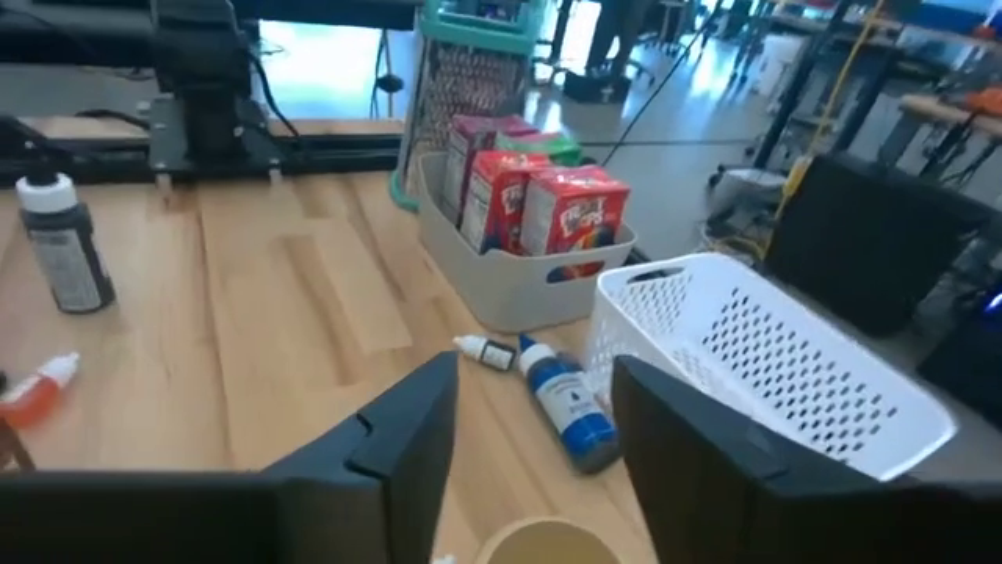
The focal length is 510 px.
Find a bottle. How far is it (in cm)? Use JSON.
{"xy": [589, 437], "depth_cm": 31.1}
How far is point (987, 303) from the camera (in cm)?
176.7
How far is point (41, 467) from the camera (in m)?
0.27
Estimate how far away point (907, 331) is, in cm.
214.9
